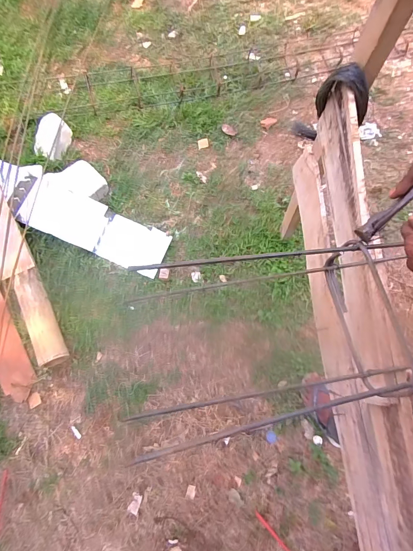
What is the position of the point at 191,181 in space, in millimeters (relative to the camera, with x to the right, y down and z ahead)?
(-67, -426, 1429)

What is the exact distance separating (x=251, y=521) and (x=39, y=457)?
713mm

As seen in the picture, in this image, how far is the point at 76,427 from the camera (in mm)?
1048

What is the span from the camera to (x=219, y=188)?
4.640 ft

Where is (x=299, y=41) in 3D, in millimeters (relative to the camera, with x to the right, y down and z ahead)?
(514, -1292, 1738)

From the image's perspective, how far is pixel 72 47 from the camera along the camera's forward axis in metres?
1.68

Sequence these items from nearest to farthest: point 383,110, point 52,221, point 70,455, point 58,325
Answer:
point 70,455
point 58,325
point 52,221
point 383,110

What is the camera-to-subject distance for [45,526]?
37.88 inches

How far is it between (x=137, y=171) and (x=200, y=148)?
324 millimetres

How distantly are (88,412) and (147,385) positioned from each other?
21.0 cm

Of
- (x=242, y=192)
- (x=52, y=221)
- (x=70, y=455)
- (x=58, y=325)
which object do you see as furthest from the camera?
(x=242, y=192)

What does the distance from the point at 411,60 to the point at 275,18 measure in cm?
78.6

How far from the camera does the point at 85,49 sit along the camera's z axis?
5.473ft

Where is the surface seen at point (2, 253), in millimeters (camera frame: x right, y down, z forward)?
(-753, -81, 1163)

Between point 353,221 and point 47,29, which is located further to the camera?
point 47,29

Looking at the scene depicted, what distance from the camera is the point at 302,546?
99.0 cm

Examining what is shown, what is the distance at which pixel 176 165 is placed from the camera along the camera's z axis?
146.0cm

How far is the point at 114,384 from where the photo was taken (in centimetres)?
110.8

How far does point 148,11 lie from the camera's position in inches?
71.34

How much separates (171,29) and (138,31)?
18.0 centimetres

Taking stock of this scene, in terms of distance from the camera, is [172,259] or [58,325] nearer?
[58,325]

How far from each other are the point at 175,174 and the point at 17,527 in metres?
1.39

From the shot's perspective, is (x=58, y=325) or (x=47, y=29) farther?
(x=47, y=29)
